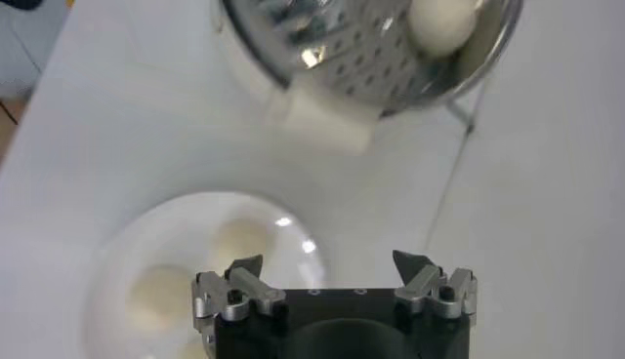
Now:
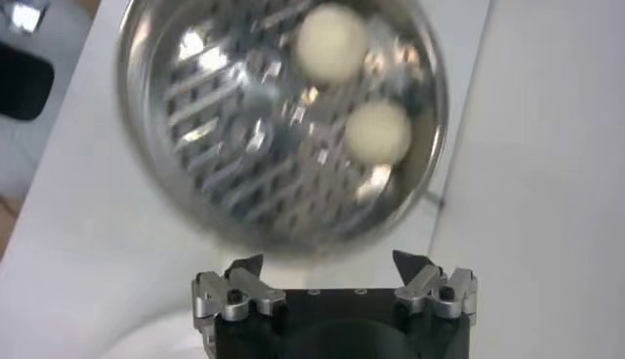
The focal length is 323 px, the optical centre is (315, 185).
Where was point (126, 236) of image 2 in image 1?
[151, 112]
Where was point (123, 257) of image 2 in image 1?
[146, 133]
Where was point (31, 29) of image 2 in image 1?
out of view
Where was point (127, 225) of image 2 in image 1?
[153, 101]
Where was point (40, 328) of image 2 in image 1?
[53, 191]
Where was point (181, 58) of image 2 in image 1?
out of view
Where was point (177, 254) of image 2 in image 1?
[201, 141]
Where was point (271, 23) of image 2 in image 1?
out of view
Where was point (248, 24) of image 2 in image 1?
out of view
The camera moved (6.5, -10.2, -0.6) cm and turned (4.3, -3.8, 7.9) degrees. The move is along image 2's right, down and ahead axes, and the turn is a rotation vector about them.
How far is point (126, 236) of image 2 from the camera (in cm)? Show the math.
In image 1: (151, 112)
Lens distortion: small
Corrected for the turn = (151, 112) rotated by (-4.3, 3.8, -7.9) degrees = (172, 160)
Disparity in y = 160 − 236 = -76 px
Pixels from centre = 160 − 185 = -25 px
Depth = (focal length × move down − pixels from centre × move ahead) ÷ disparity = (323 × (-10.2) − (-25) × (-0.6)) ÷ (-76) = (-3294.6 − 15) ÷ (-76) = -3309.6 ÷ (-76) = 43.5 cm
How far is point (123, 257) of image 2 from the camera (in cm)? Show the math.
In image 1: (146, 133)
Lens distortion: small
Corrected for the turn = (146, 133) rotated by (-4.3, 3.8, -7.9) degrees = (170, 180)
Disparity in y = 180 − 257 = -77 px
Pixels from centre = 180 − 185 = -5 px
Depth = (focal length × move down − pixels from centre × move ahead) ÷ disparity = (323 × (-10.2) − (-5) × (-0.6)) ÷ (-77) = (-3294.6 − 3) ÷ (-77) = -3297.6 ÷ (-77) = 42.8 cm
